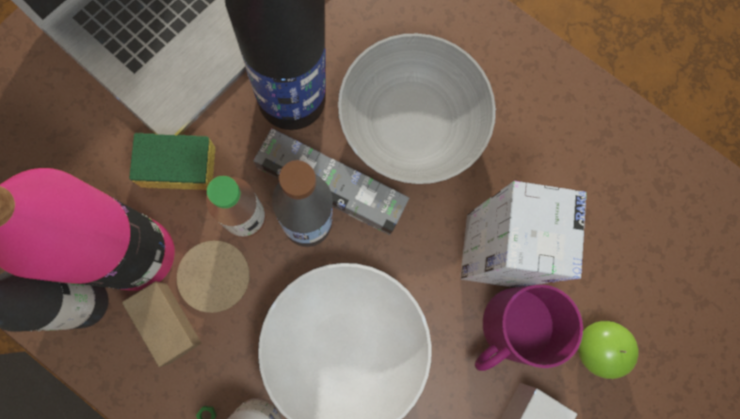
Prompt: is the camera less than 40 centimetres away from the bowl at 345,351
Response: Nope.

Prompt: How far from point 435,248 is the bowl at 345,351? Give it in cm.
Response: My estimate is 16.7 centimetres.

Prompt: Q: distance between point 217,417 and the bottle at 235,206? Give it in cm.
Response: approx 25.9 centimetres

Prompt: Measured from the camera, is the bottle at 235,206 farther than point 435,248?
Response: Nope.

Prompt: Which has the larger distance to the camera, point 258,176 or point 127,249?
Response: Point 258,176 is farther.

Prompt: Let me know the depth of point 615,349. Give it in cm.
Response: It's about 62.5 centimetres away.

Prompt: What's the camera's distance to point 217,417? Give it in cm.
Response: Roughly 63.6 centimetres.

